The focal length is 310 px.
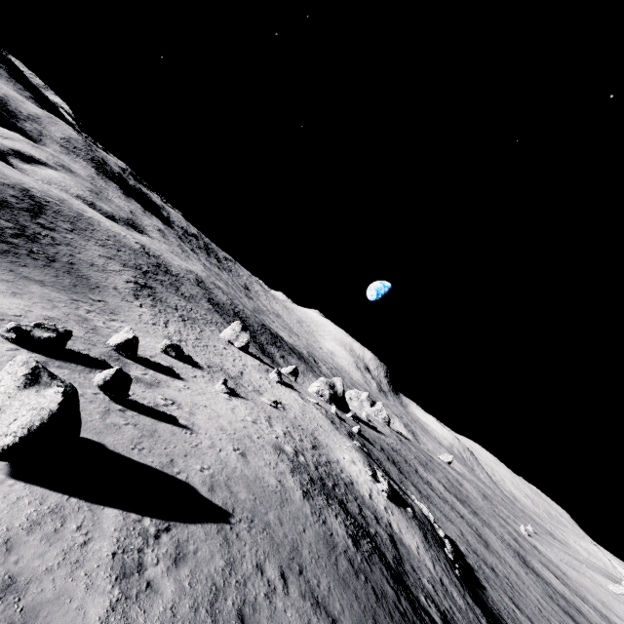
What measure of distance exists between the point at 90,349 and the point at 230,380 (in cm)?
1799

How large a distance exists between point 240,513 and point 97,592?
645 cm

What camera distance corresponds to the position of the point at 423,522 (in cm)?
3394

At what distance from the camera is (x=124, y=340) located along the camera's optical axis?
2508 cm

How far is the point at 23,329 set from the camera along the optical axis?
16.9 meters

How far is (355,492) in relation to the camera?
2691cm

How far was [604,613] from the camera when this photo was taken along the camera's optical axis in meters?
79.6

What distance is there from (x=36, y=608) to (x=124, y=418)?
9093 millimetres

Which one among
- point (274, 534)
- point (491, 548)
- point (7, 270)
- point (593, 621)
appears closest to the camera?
point (274, 534)

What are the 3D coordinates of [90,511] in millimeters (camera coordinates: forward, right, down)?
(8570, -6093, 5477)

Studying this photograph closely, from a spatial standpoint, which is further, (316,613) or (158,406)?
(158,406)

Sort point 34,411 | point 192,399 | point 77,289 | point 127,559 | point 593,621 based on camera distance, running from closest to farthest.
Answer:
point 127,559 → point 34,411 → point 192,399 → point 77,289 → point 593,621

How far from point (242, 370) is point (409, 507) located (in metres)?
27.7

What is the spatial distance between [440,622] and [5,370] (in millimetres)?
23083

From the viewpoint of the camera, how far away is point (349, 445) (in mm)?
37625

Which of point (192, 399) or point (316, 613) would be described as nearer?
point (316, 613)

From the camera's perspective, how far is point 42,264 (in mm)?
35781

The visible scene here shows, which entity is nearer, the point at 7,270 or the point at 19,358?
the point at 19,358

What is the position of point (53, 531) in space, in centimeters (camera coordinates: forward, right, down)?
(746, -619, 526)

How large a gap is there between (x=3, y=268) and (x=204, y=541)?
33726mm

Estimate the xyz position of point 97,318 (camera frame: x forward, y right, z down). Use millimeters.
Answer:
(33531, -23105, 681)

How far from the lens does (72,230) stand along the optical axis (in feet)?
172

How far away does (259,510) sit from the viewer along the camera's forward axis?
1378 centimetres
